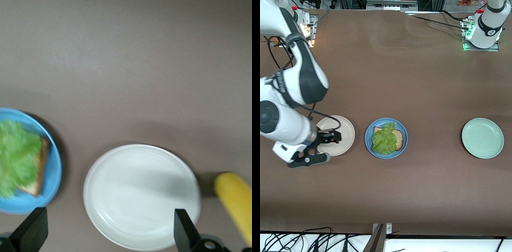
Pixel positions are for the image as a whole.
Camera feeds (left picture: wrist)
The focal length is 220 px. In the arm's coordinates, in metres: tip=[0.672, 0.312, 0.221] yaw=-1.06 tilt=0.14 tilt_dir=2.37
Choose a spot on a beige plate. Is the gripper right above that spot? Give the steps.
Beige plate: at (140, 195)
Spot straight below the gripper: (135, 151)
Gap right in the picture ≈ 0.006 m
Gap up in the picture ≈ -0.086 m
Picture right, in the arm's axes = (cos(yaw), sin(yaw)) = (cos(-1.06), sin(-1.06)) = (0.489, -0.872)
Picture up, in the arm's axes = (-sin(yaw), cos(yaw)) = (0.872, 0.489)
Move = gap right × picture right + gap up × picture up = 0.006 × (0.489, -0.872) + (-0.086) × (0.872, 0.489) = (-0.072, -0.047) m
New position = tip + move = (0.672, 0.312) + (-0.072, -0.047) = (0.600, 0.265) m
Distance to move = √((-0.072)² + (-0.047)²) = 0.086 m
Lined up (within 0.02 m)? 0.086 ≥ 0.02, so no
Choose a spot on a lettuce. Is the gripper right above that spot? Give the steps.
Lettuce: at (5, 156)
Spot straight below the gripper: (135, 151)
Gap right in the picture ≈ -0.226 m
Gap up in the picture ≈ -0.008 m
Picture right, in the arm's axes = (cos(yaw), sin(yaw)) = (cos(-1.06), sin(-1.06)) = (0.489, -0.872)
Picture up, in the arm's axes = (-sin(yaw), cos(yaw)) = (0.872, 0.489)
Move = gap right × picture right + gap up × picture up = -0.226 × (0.489, -0.872) + (-0.008) × (0.872, 0.489) = (-0.117, 0.193) m
New position = tip + move = (0.672, 0.312) + (-0.117, 0.193) = (0.555, 0.505) m
Distance to move = √((-0.117)² + 0.193²) = 0.226 m
Lined up (within 0.02 m)? 0.226 ≥ 0.02, so no
